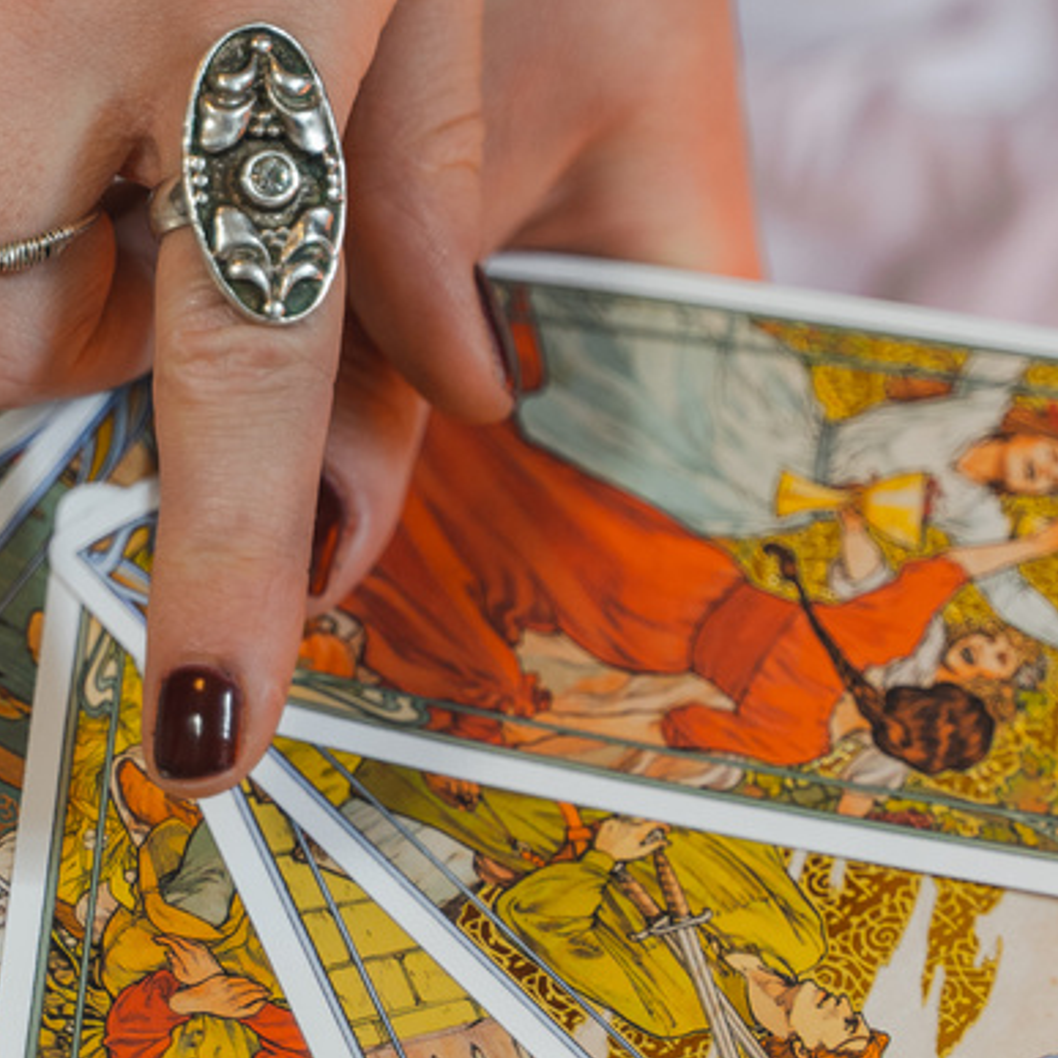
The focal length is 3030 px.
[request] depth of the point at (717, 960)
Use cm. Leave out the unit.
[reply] 31.9
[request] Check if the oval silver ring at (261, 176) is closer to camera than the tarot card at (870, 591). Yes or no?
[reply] yes
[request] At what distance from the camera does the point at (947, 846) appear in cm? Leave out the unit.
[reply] 33.0
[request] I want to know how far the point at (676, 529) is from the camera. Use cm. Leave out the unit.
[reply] 35.9
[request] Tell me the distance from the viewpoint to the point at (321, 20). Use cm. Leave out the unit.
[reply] 29.7
